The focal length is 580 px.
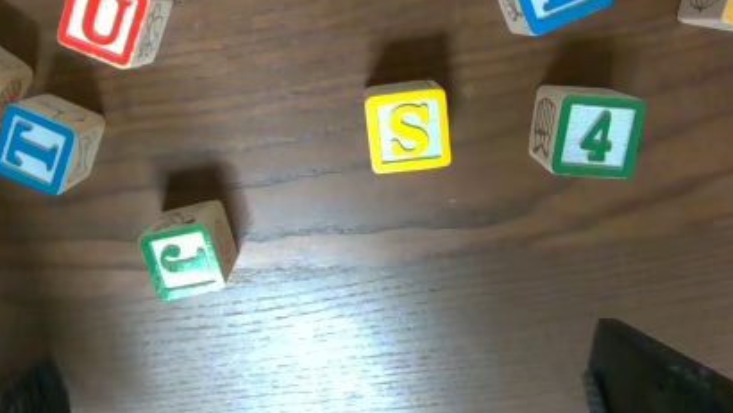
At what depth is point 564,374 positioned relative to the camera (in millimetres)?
290

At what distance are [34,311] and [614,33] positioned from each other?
0.29 meters

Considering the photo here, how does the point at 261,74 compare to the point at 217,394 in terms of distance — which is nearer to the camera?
the point at 261,74

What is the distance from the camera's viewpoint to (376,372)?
0.29m

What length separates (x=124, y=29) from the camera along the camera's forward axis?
205mm

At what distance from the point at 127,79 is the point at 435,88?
0.432 ft

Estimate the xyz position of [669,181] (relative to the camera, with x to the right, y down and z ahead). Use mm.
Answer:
(128, -11, 260)

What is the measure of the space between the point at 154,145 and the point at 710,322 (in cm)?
26.4

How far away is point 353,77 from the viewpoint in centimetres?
24.3

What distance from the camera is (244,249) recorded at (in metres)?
0.27

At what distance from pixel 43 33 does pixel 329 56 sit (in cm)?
12.5

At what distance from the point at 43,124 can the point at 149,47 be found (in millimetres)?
52

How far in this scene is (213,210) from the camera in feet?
0.82

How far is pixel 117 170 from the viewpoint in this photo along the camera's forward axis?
254mm

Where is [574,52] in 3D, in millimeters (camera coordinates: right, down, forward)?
(84, -63, 242)

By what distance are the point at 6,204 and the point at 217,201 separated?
103mm

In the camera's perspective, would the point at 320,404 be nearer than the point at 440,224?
No

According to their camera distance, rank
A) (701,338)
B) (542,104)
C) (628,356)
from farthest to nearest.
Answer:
(701,338)
(542,104)
(628,356)

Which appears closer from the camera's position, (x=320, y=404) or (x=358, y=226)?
(x=358, y=226)

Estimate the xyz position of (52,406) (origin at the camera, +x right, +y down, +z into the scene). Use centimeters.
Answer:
(-5.0, 3.2, 8.9)

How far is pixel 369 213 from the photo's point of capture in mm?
263

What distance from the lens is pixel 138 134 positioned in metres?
0.25

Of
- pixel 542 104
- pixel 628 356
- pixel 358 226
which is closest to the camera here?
pixel 628 356
